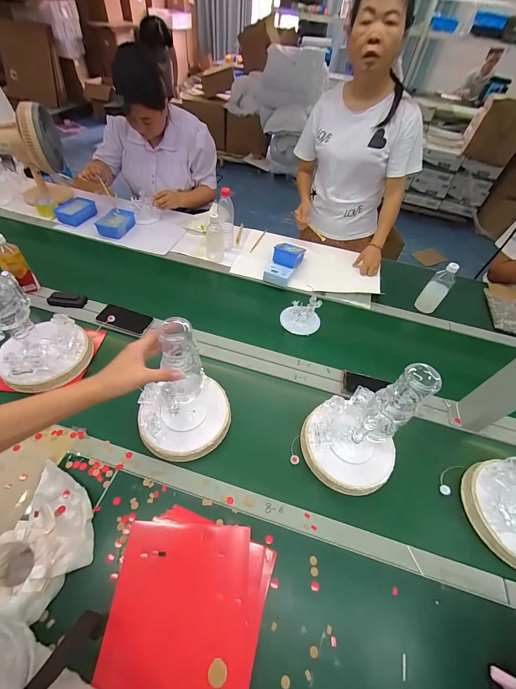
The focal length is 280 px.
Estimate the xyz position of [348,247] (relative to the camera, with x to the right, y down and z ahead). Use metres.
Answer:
(0.392, -0.419, 1.220)

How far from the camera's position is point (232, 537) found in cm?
54.2

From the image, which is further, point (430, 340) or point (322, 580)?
point (430, 340)

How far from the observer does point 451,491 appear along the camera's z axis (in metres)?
0.641

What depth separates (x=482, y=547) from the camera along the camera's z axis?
0.585 metres

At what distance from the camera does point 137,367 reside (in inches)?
16.33

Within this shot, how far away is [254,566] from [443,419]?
0.595 m

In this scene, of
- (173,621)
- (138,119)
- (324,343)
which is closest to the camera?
(173,621)

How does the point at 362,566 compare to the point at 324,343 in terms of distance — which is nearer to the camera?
the point at 362,566

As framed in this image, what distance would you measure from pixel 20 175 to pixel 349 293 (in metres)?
1.582

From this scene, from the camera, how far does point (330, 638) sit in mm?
480

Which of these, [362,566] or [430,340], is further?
[430,340]

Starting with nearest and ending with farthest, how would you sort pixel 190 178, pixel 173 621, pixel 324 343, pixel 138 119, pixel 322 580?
pixel 173 621 → pixel 322 580 → pixel 324 343 → pixel 138 119 → pixel 190 178

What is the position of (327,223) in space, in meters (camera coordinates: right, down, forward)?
(0.284, -0.492, 1.150)

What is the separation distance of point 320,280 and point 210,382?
636 mm

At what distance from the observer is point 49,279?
1067 millimetres

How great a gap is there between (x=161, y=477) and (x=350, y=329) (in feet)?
2.373

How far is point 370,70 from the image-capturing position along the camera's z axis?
825mm

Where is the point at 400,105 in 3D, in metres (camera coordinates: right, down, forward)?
(0.445, -0.744, 0.885)

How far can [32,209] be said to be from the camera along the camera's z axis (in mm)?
1208

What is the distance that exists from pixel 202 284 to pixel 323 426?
2.236 ft

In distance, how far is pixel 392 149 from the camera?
3.082 feet

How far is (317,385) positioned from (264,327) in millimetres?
248
